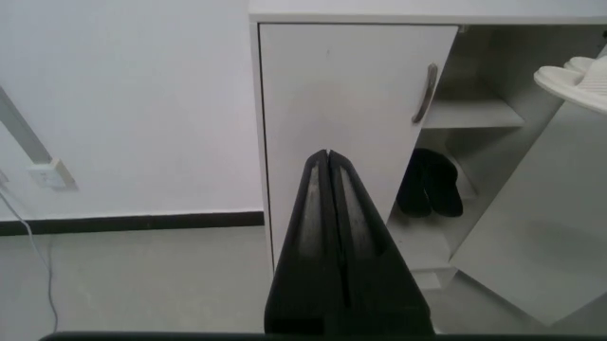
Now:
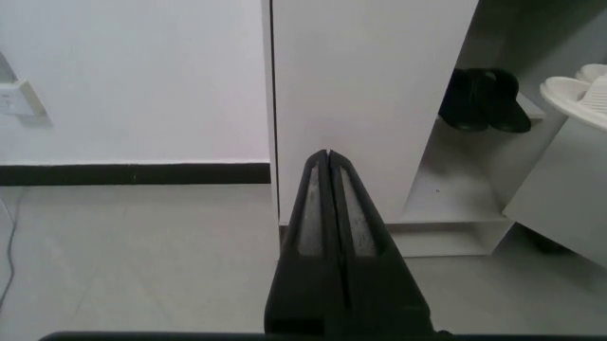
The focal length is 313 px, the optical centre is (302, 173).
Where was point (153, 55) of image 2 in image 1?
[166, 140]
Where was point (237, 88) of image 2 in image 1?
[236, 161]
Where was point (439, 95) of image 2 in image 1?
[391, 204]
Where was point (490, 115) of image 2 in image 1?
[434, 202]
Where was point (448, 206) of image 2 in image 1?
[407, 256]
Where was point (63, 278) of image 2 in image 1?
[98, 319]
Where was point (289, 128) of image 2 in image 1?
[282, 228]
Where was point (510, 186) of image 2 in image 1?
[455, 242]
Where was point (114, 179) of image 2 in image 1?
[131, 226]
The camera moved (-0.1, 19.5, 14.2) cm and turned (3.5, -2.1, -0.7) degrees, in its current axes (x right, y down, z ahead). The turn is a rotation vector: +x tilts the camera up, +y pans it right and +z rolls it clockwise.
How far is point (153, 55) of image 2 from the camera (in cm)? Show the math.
Same point in image 1: (166, 140)
Lens distortion: small
Without the rotation = (166, 140) rotated by (-3.5, 2.1, 0.7) degrees = (180, 158)
Disparity in y = 158 − 55 = 103 px
Pixels from centre = 158 − 173 = -15 px
Depth = (focal length × move down − pixels from centre × move ahead) / disparity = (313 × 19.5 − (-15) × 14.2) / 103 = (6103.5 − (-213)) / 103 = 6316.5 / 103 = 61.3 cm
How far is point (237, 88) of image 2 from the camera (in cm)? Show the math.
Same point in image 1: (236, 161)
Lens distortion: small
Without the rotation = (236, 161) rotated by (-3.5, 2.1, 0.7) degrees = (248, 179)
Disparity in y = 179 − 88 = 91 px
Pixels from centre = 179 − 173 = 6 px
Depth = (focal length × move down − pixels from centre × move ahead) / disparity = (313 × 19.5 − 6 × 14.2) / 91 = (6103.5 − 85.2) / 91 = 6018.3 / 91 = 66.1 cm
